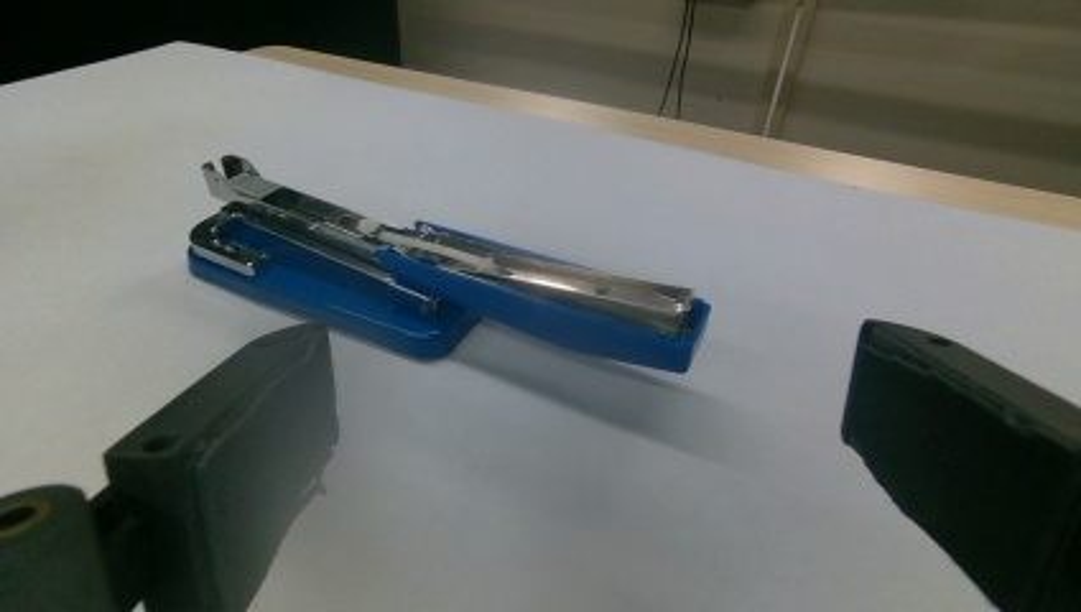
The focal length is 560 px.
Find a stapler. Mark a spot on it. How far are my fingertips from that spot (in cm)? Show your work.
Where the fingertips would meet: pixel (583, 337), depth ~ 11.2 cm
Stapler: pixel (396, 284), depth ~ 20.1 cm
Forward = object depth - fingertip depth = 20.1 - 11.2 = 8.9 cm
Right of the fingertips ~ -6.1 cm
Down from the fingertips ~ -1.4 cm
Distance = sqrt(forward**2 + right**2 + down**2) = sqrt(8.9**2 + (-6.1)**2 + (-1.4)**2) = 10.9 cm
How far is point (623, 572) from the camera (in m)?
0.141
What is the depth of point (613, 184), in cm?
30.5
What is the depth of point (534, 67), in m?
1.456
